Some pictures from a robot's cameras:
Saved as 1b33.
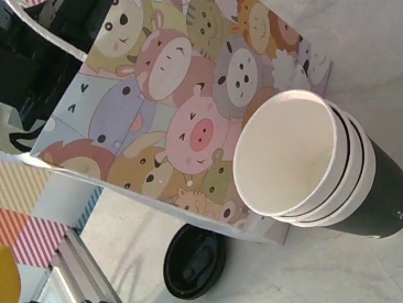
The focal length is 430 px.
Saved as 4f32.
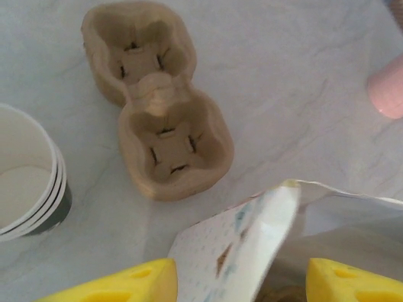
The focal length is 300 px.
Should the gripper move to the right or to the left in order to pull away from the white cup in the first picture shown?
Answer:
Left.
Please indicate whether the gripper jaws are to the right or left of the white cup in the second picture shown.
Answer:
Right.
